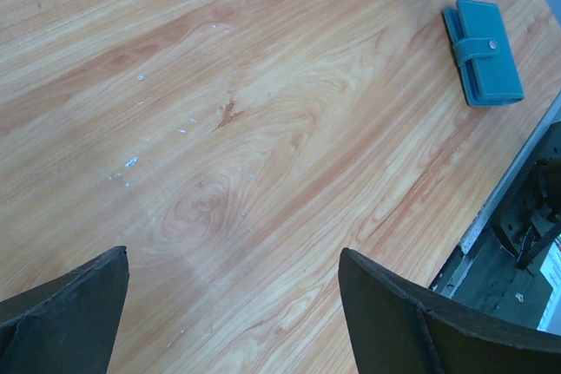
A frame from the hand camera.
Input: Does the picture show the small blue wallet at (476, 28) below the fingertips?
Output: no
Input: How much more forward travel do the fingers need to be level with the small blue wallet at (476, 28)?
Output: 29.4 cm
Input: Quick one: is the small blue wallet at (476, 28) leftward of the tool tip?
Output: no
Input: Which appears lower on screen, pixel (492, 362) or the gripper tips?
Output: pixel (492, 362)
